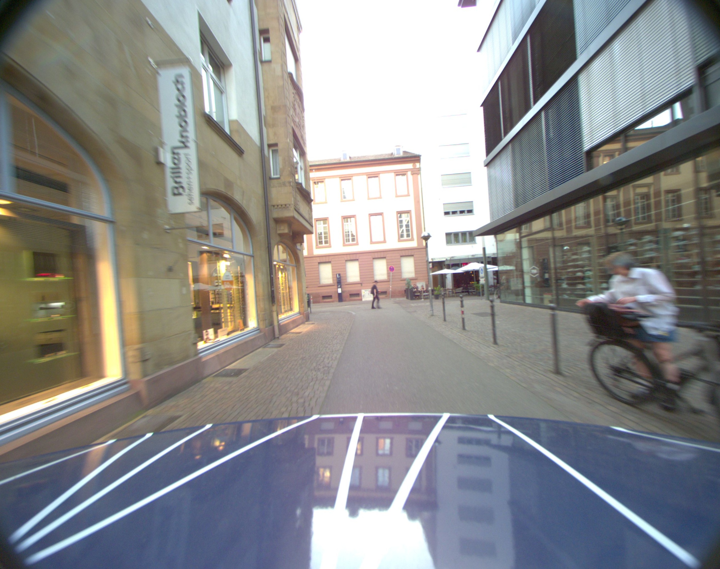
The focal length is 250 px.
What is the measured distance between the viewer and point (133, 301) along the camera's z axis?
10.8 ft

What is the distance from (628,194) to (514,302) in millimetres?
7336

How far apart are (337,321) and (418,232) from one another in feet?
52.7

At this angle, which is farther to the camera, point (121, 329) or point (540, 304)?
point (540, 304)

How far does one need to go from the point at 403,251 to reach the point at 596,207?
17148 millimetres

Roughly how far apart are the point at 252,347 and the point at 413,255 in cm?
2048

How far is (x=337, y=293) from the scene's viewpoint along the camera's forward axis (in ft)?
82.1

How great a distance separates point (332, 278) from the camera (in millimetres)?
25298

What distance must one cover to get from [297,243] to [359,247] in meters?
15.2

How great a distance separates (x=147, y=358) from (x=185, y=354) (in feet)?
2.31

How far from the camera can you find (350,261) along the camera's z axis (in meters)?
25.2

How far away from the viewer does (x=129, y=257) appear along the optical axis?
327cm

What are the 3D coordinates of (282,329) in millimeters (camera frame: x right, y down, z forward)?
(-2677, 1442, 8629)

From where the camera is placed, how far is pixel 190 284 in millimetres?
5253

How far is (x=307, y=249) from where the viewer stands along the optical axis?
25092 millimetres

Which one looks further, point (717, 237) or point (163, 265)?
point (717, 237)

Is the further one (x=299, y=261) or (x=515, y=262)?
(x=515, y=262)

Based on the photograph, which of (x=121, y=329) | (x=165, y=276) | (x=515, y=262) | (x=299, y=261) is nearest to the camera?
(x=121, y=329)

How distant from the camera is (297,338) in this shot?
27.6ft

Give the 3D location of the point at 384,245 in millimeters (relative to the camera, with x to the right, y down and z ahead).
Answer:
(2211, -4103, 24836)

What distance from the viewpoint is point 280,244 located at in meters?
9.08

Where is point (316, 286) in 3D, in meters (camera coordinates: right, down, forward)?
(-4.47, -0.06, 25.12)

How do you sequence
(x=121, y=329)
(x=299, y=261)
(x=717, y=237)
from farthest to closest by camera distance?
1. (x=299, y=261)
2. (x=717, y=237)
3. (x=121, y=329)
